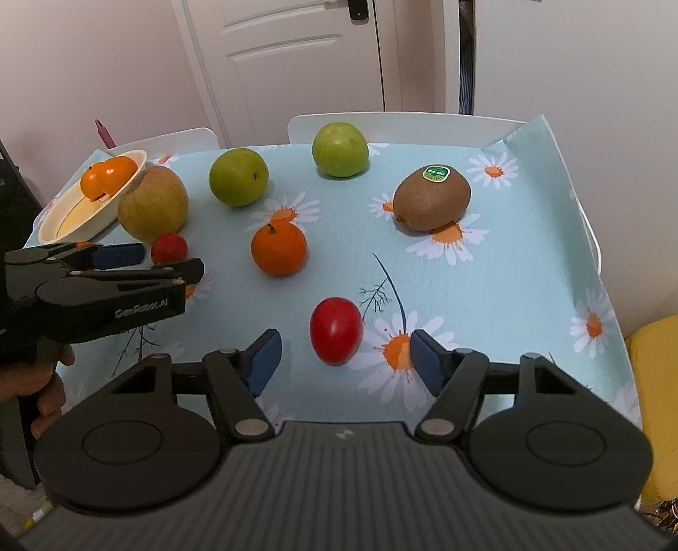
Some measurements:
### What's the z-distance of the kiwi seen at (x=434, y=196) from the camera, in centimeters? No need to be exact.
21 centimeters

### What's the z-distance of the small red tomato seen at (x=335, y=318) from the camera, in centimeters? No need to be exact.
16 centimeters

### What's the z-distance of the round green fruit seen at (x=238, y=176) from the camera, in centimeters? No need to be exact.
25 centimeters

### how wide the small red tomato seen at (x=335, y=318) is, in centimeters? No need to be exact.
3 centimeters

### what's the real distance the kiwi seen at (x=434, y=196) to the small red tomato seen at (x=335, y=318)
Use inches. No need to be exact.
4 inches

